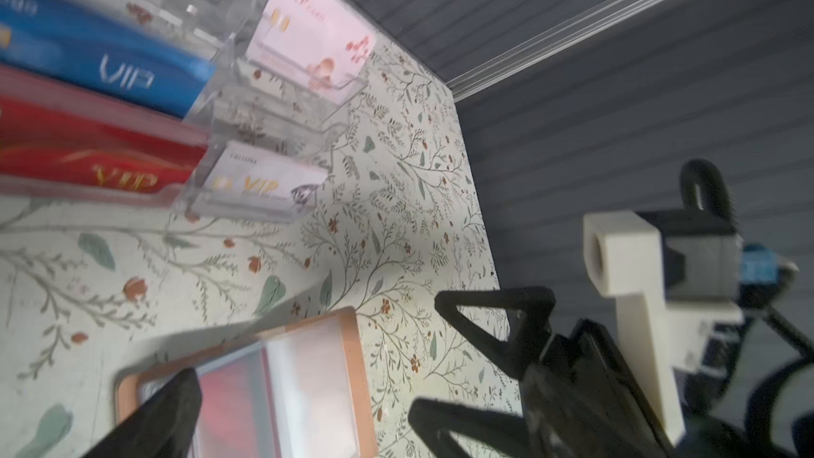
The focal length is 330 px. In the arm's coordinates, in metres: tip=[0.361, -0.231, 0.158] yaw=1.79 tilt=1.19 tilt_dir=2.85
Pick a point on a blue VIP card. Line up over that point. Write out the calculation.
Blue VIP card: at (70, 49)
Spot straight below the gripper: (150, 385)
Error right in the image: about -0.085 m
Error up in the image: about 0.118 m
Image right, in the arm's axes = (cos(yaw), sin(yaw)) = (cos(1.79), sin(1.79)) = (-0.217, 0.976)
Image up, in the arm's axes = (-sin(yaw), cos(yaw)) = (-0.976, -0.217)
Move = error right * image right + error up * image up = -0.085 * (-0.217, 0.976) + 0.118 * (-0.976, -0.217) = (-0.097, -0.109) m
Goal = tip + move = (0.361, -0.231) + (-0.097, -0.109) = (0.264, -0.340) m
Length of the move = sqrt((-0.097)^2 + (-0.109)^2) = 0.146 m
Lined up already (within 0.02 m)? 0.146 >= 0.02, so no
